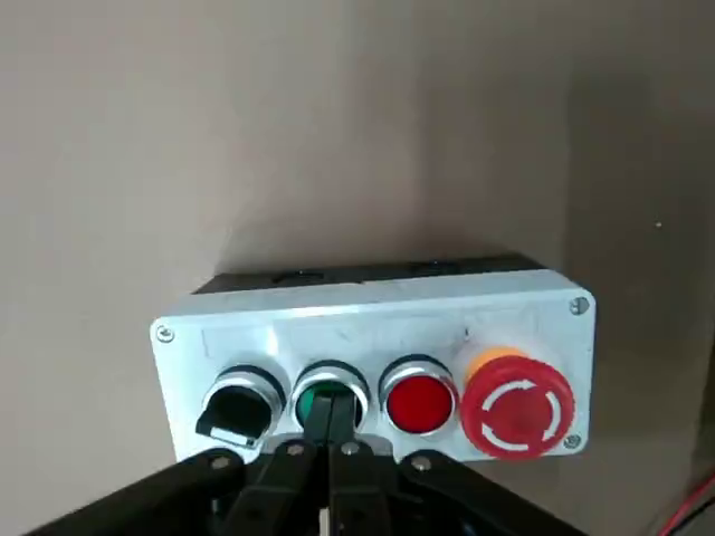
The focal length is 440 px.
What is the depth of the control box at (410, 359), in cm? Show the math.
Real size ≈ 16.7 cm
Opposite edges: (157, 366), (592, 355)
Size in pixels = sqrt((592 - 157)^2 + (366 - 355)^2) = 435 px
Depth = focal length * real size / size in pixels = 440 * 16.7 / 435 = 16.9 cm
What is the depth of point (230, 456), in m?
0.107
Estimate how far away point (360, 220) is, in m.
0.219
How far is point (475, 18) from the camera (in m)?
0.196
